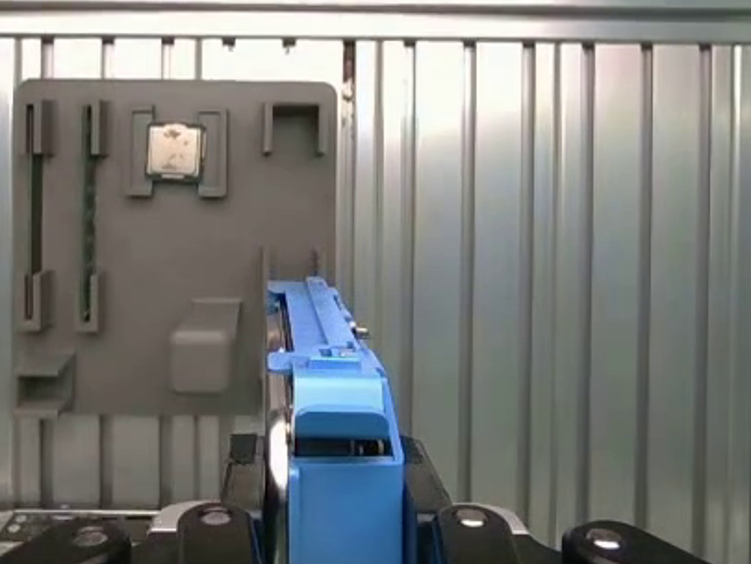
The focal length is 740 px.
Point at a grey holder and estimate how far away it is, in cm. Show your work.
Position in the image: (171, 197)
Edge pixels: (175, 82), (175, 412)
Span in the image = 412 − 82 = 330 px
Physical span ≈ 21.5 cm
Depth = focal length × physical span ÷ span in the image = 740 × 21.5 ÷ 330 = 48.2 cm
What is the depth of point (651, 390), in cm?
49.1
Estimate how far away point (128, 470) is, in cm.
48.4
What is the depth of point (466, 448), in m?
0.489
